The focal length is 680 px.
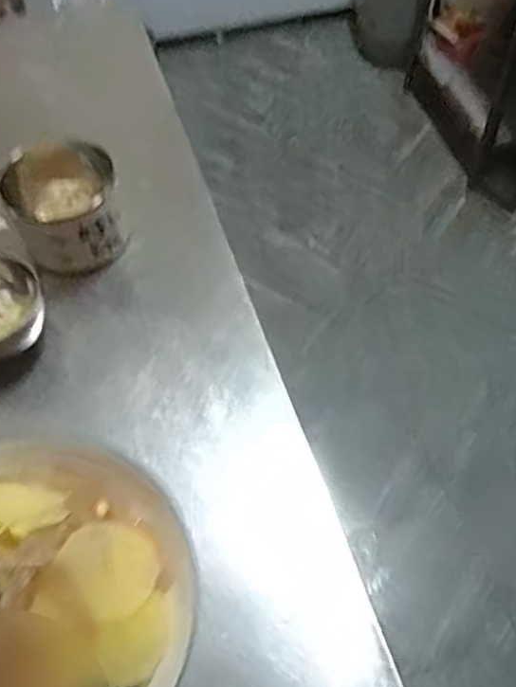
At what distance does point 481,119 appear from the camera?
1913 millimetres

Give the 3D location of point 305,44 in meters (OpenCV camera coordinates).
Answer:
(0.169, -1.041, 2.434)

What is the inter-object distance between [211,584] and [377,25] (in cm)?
208.1

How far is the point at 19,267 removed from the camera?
0.791 m

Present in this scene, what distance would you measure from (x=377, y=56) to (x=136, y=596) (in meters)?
2.293

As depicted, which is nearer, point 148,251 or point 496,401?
point 148,251

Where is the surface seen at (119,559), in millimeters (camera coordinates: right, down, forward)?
(-75, 118, 370)

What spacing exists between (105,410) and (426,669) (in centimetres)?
92.7

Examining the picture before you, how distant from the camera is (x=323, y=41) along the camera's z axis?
2.435m

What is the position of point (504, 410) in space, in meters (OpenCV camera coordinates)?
(0.600, 0.165, 1.636)

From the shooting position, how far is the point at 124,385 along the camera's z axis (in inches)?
29.87

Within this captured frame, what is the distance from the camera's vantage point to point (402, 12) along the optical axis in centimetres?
218.3

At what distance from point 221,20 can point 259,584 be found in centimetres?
216.7

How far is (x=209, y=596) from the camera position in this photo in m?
0.619

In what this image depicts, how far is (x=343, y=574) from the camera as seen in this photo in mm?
640

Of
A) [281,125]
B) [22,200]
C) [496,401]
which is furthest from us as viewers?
[281,125]

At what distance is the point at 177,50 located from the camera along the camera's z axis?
7.962ft

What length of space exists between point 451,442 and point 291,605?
1.054 metres

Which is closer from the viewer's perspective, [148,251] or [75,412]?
[75,412]

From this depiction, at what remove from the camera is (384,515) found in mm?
1472

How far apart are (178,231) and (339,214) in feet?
4.073

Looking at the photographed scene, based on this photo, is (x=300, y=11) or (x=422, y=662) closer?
(x=422, y=662)

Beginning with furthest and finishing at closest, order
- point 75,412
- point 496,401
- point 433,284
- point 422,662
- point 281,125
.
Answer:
1. point 281,125
2. point 433,284
3. point 496,401
4. point 422,662
5. point 75,412
